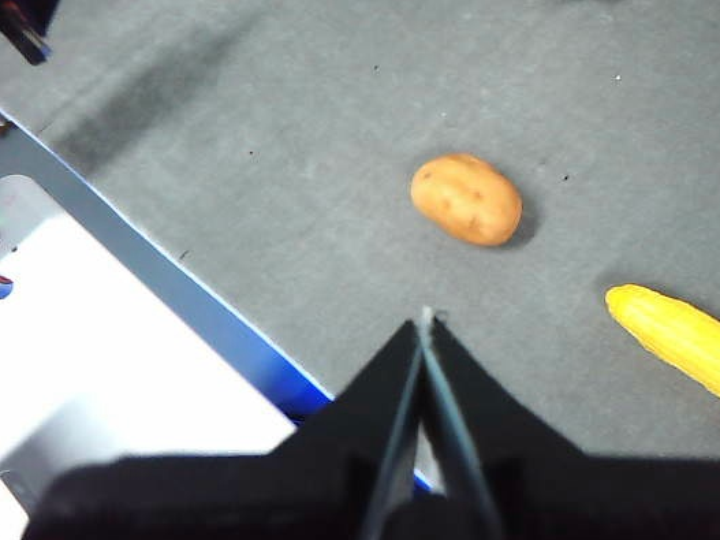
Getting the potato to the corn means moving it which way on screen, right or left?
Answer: right
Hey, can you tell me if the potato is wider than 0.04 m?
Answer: Yep
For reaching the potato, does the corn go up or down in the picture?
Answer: up
